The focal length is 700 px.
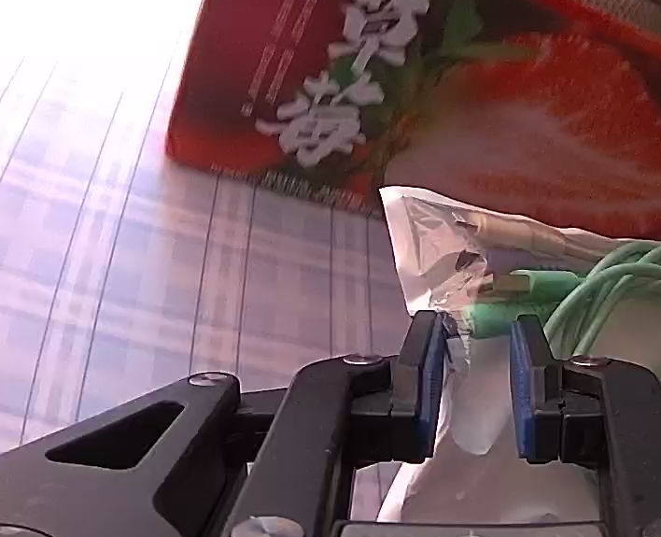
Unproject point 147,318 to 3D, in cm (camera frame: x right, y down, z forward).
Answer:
(-7.0, 2.0, 25.7)

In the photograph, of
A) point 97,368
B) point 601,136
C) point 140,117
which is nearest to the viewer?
point 97,368

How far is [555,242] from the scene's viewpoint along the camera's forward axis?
0.175 metres

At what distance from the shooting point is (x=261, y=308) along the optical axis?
27.4cm

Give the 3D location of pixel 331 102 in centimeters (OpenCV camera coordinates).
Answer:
(0.0, -6.7, 27.6)

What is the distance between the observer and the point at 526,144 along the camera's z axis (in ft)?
0.938

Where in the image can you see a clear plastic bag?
(580, 261)

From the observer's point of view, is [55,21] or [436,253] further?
[55,21]

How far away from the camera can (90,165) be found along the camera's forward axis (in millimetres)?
290

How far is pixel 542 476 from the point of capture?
15.0 cm

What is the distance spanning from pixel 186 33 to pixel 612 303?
0.951ft

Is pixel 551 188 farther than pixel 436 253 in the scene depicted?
Yes

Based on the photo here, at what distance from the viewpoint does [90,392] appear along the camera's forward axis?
233 millimetres

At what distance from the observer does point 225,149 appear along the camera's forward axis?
297 mm

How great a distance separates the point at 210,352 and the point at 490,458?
134 millimetres

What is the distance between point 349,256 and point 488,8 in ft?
0.393

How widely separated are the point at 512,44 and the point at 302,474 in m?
0.217

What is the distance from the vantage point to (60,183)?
279 mm
